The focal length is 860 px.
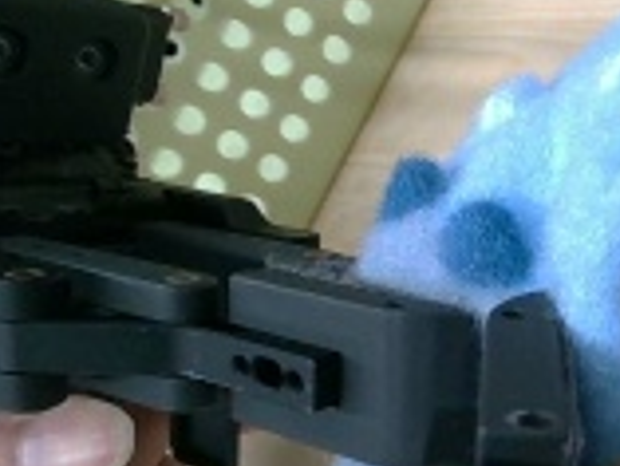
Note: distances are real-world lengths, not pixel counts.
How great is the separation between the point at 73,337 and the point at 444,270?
0.202ft

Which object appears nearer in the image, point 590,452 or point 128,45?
point 590,452

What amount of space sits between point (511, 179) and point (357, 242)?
6.61 inches

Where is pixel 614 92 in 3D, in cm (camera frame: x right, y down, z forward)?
(3.5, -1.6, 9.6)

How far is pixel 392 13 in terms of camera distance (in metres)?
0.30

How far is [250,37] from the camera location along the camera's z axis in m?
0.28

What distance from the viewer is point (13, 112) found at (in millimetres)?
190

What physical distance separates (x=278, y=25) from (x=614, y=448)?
0.737 ft

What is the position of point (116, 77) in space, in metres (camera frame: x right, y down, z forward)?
(-0.040, -0.033, 0.203)

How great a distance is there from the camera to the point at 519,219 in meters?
0.10

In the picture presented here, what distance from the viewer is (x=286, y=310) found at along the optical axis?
129 millimetres

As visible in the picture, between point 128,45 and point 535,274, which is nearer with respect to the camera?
point 535,274

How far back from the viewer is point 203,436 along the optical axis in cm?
18.2

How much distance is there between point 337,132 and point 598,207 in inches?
8.36

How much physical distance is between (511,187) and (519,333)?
0.086 ft

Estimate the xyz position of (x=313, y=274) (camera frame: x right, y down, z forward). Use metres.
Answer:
(0.001, 0.007, 0.145)

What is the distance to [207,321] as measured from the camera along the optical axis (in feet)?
0.46

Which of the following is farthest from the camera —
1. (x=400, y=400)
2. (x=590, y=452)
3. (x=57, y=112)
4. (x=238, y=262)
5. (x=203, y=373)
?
(x=57, y=112)

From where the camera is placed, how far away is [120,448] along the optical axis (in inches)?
6.05

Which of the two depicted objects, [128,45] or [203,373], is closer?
[203,373]

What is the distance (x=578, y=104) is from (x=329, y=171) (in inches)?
7.98

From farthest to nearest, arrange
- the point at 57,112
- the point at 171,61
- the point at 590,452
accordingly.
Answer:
1. the point at 171,61
2. the point at 57,112
3. the point at 590,452

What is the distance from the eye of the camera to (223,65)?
28.0cm
